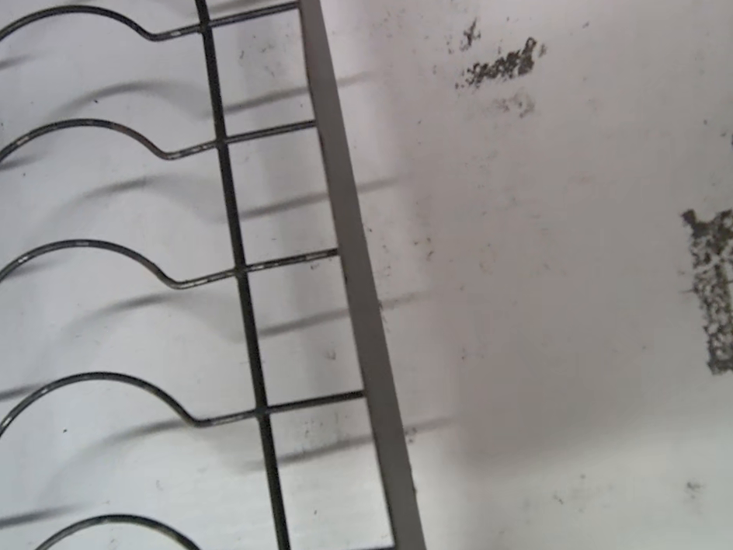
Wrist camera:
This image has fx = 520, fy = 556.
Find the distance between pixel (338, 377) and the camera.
6.2 inches
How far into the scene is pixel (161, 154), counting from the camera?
6.7 inches
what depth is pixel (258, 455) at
6.1 inches
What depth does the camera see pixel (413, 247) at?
6.4 inches
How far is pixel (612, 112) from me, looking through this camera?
6.4 inches
